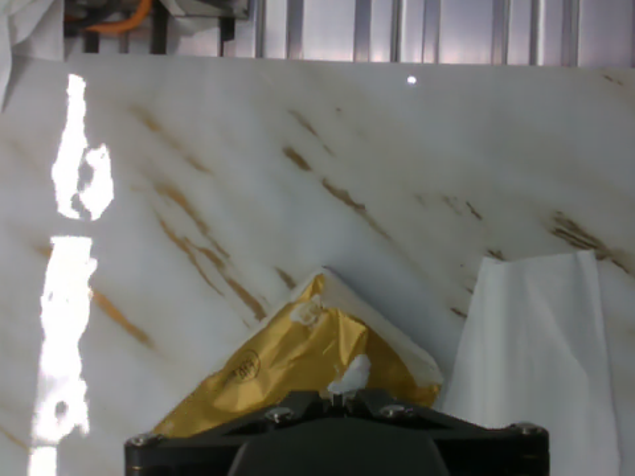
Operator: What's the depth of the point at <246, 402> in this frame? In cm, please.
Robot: 30.8 centimeters
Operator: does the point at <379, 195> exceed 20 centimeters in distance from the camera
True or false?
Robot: true
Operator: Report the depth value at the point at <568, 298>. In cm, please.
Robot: 32.7 centimeters
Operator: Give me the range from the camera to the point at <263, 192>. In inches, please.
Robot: 13.6 inches
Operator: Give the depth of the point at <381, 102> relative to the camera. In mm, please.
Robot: 341 millimeters
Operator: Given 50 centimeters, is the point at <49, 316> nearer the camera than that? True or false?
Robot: true
